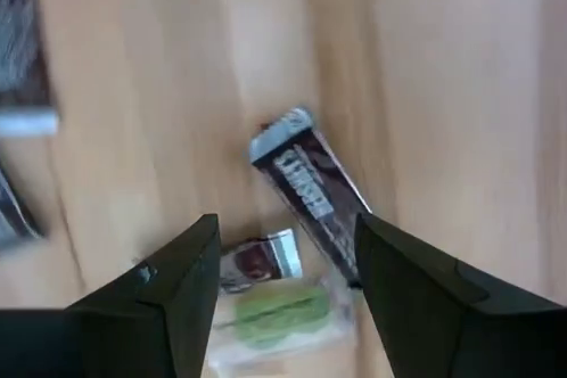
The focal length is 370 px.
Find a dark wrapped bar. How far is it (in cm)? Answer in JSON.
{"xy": [311, 189], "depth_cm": 15.0}
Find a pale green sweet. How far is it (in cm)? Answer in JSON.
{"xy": [280, 312], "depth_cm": 16.7}
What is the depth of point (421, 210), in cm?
15.4
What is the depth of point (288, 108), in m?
0.151
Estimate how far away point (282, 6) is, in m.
0.142
